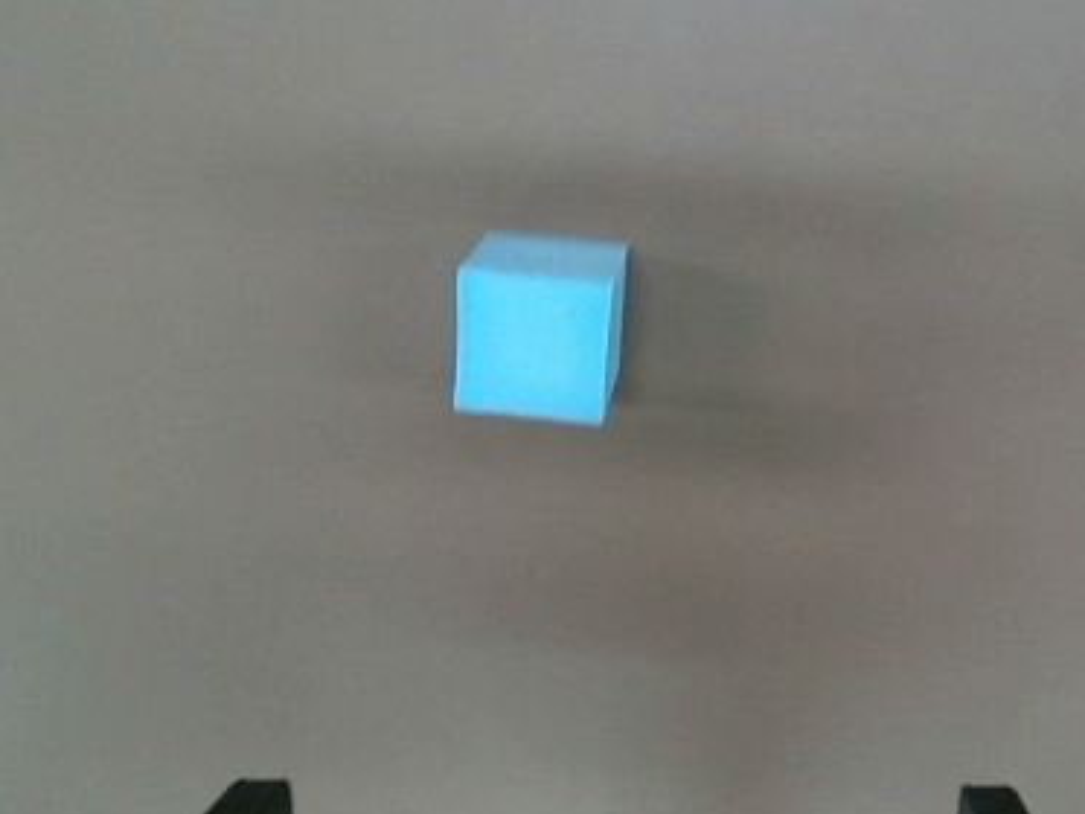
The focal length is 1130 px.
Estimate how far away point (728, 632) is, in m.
0.56
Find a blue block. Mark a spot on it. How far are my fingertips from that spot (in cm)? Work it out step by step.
Where the fingertips would meet: pixel (630, 807), depth ≈ 16.4 cm
Blue block: pixel (539, 297), depth ≈ 43.8 cm
Forward = object depth - fingertip depth = 43.8 - 16.4 = 27.4 cm
Right of the fingertips ≈ -5.2 cm
Down from the fingertips ≈ -9.5 cm
Straight-line distance = √(forward² + right² + down²) = √(27.4² + (-5.2)² + (-9.5)²) = 29.5 cm
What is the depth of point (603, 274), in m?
0.45
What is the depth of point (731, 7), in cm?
45.2
